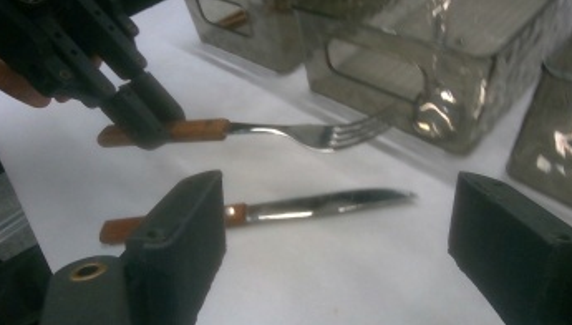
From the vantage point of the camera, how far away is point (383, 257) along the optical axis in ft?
0.656

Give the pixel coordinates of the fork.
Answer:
(286, 133)

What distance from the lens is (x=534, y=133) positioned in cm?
18.5

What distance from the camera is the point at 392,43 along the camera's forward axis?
8.66 inches

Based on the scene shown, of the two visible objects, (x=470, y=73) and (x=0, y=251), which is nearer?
(x=470, y=73)

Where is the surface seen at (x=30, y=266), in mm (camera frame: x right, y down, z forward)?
(-196, 80, 285)

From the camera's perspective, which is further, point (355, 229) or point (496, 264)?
point (355, 229)

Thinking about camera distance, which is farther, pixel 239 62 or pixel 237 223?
pixel 239 62

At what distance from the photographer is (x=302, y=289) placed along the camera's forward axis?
0.197 metres

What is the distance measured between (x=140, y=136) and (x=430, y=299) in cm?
19.2

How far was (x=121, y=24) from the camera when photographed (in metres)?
0.231

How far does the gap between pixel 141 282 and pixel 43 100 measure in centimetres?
18.0

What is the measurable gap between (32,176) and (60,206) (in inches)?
2.26

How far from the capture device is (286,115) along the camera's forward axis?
0.305 meters

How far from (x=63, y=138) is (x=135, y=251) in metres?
0.329

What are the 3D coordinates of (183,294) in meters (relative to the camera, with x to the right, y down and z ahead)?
(-0.020, 0.025, 0.069)

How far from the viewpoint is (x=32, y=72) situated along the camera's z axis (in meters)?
0.182

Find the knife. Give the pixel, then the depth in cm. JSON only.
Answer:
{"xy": [286, 209], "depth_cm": 23.3}

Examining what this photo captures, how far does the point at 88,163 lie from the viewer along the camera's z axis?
1.013ft
